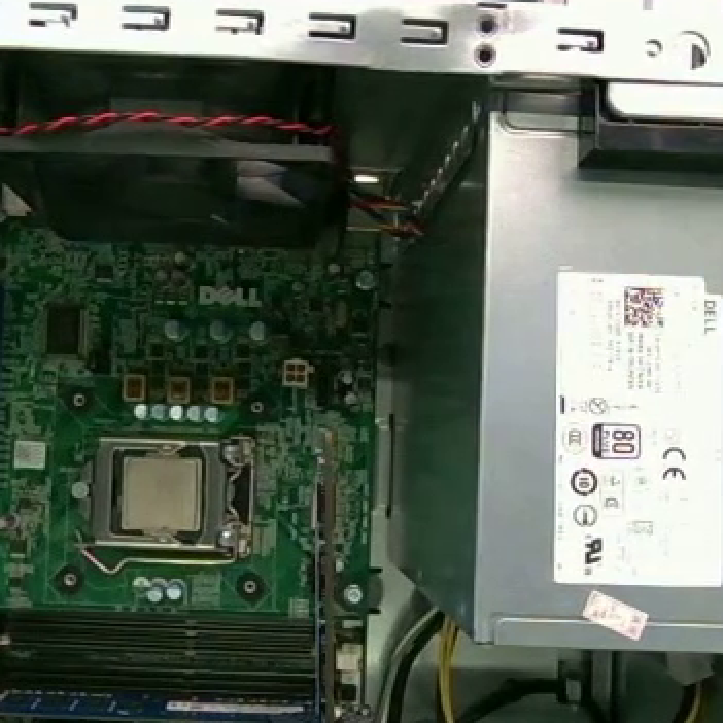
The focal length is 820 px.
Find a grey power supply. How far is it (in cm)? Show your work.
Location: (627, 419)
Endpoints: (593, 644), (605, 169)
Apparent span = √((605 − 593)² + (644 − 169)²) = 475 px
Actual span ≈ 11.9 cm
Depth = focal length × actual span / apparent span = 820 × 11.9 / 475 = 20.5 cm
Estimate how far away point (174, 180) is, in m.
0.24
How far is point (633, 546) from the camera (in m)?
0.20
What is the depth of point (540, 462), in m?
0.20
